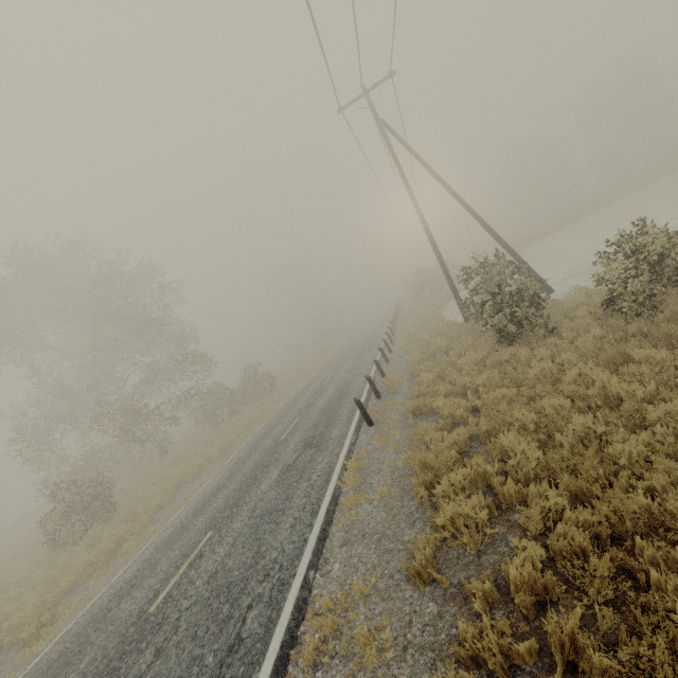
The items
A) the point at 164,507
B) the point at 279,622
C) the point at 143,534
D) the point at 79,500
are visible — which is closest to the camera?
the point at 279,622

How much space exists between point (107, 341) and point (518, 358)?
2429cm

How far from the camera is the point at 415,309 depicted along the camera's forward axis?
3173cm

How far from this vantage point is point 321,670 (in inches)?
163

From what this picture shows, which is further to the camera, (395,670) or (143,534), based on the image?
(143,534)

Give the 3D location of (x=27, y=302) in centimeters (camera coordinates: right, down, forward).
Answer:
(-2026, -237, 2202)

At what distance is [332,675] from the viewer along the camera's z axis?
4000 millimetres

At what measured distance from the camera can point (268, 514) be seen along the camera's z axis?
823 cm

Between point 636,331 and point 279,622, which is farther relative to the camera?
point 636,331

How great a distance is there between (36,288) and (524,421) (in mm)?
29235

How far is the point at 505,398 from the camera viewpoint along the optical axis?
25.0 ft

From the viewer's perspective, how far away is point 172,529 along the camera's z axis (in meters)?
10.9

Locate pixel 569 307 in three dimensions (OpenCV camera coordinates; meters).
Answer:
(7.41, -1.01, 10.91)

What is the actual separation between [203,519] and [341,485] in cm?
489

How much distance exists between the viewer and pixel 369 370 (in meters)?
18.3

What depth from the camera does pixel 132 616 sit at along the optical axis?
7012 millimetres

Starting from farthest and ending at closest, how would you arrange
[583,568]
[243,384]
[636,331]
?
[243,384] → [636,331] → [583,568]

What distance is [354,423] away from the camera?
1152cm

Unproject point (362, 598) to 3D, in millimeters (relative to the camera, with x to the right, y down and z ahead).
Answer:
(338, 3677, 4812)

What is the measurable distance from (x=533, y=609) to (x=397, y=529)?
2532mm

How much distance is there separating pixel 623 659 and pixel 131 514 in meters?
17.6

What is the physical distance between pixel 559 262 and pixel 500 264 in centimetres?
1298

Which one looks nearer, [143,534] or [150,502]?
[143,534]
